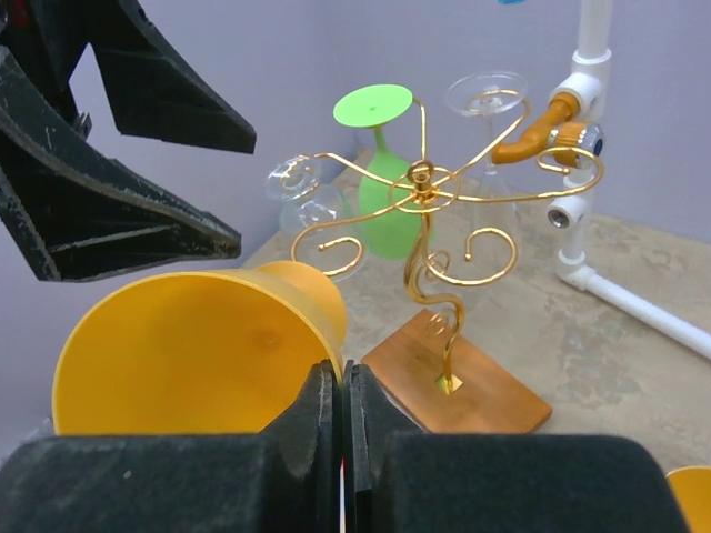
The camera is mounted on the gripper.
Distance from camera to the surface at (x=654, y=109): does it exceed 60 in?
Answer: No.
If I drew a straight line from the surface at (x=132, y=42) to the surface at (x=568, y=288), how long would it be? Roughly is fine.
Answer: 24 in.
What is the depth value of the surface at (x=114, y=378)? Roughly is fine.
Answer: 6 in.
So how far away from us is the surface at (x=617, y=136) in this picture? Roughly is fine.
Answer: 26 in.
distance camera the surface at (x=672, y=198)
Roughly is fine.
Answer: 26 in.
